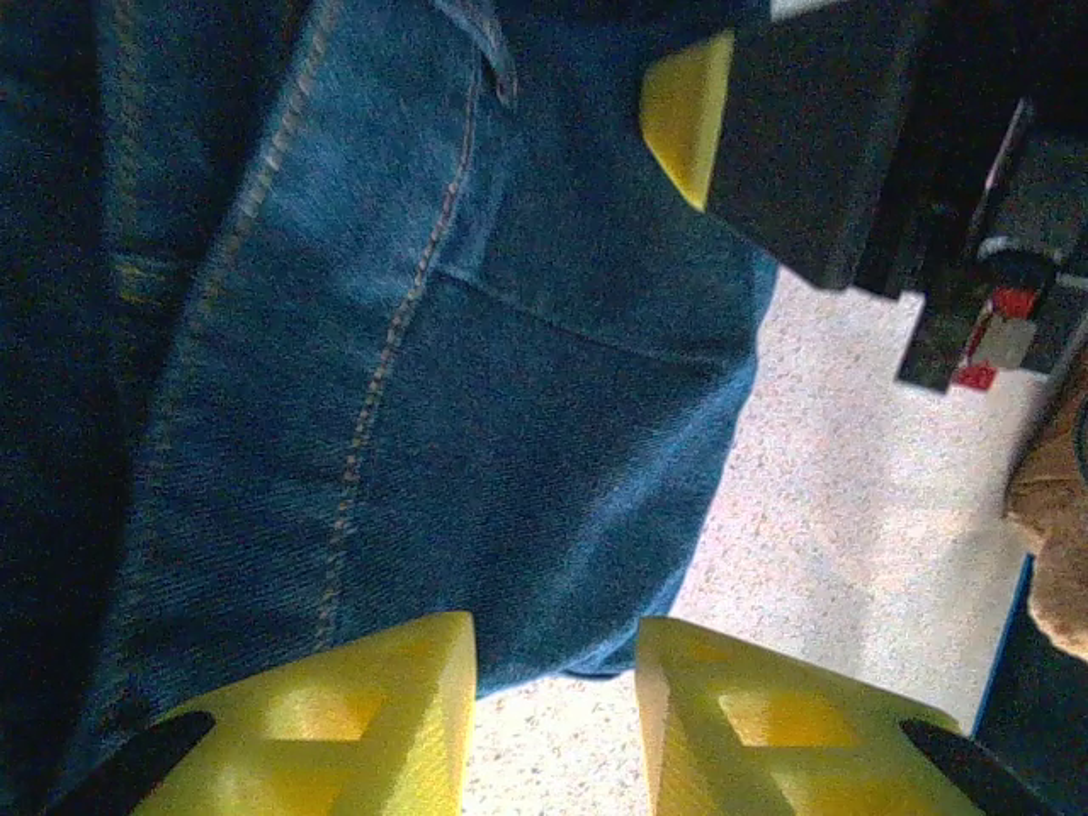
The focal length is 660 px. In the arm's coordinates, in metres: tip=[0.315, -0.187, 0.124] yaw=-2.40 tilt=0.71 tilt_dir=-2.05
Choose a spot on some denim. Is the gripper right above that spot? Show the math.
Denim: pixel (522, 315)
Going straight down, the gripper lands at: (356, 500)
Error right in the image ≈ 0.048 m
Error up in the image ≈ 0.037 m
Image right, in the arm's axes = (cos(yaw), sin(yaw)) = (cos(-2.40), sin(-2.40)) = (-0.737, -0.675)
Image up, in the arm's axes = (-sin(yaw), cos(yaw)) = (0.675, -0.737)
Move = error right · image right + error up · image up = 0.048 · (-0.737, -0.675) + 0.037 · (0.675, -0.737) = (-0.010, -0.060) m
Target = tip + move = (0.315, -0.187) + (-0.010, -0.060) = (0.305, -0.247) m
Distance to move = √((-0.010)² + (-0.060)²) = 0.061 m
Lined up (within 0.02 m)? 0.061 ≥ 0.02, so no
